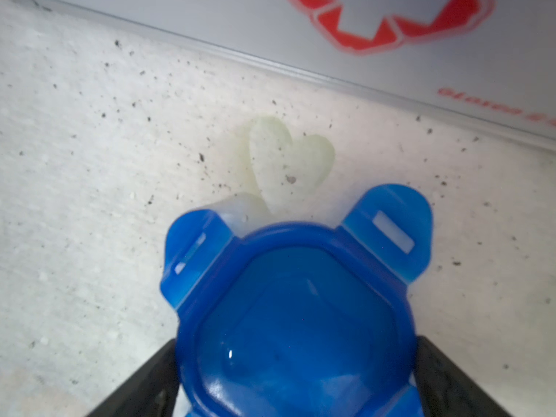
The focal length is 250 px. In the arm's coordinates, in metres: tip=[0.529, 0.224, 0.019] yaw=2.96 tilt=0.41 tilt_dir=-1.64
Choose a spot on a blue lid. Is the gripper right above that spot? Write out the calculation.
Blue lid: pixel (296, 341)
Where the gripper would land: (297, 347)
Gap right in the image ≈ 0.000 m
Gap up in the image ≈ 0.007 m
Image right, in the arm's axes = (cos(yaw), sin(yaw)) = (cos(2.96), sin(2.96)) = (-0.984, 0.181)
Image up, in the arm's axes = (-sin(yaw), cos(yaw)) = (-0.181, -0.984)
Move = gap right · image right + gap up · image up = 0.000 · (-0.984, 0.181) + 0.007 · (-0.181, -0.984) = (-0.001, -0.007) m
Target = tip + move = (0.529, 0.224) + (-0.001, -0.007) = (0.528, 0.217) m
Length of the move = √((-0.001)² + (-0.007)²) = 0.007 m
Lined up (within 0.02 m)? 0.007 < 0.02, so yes
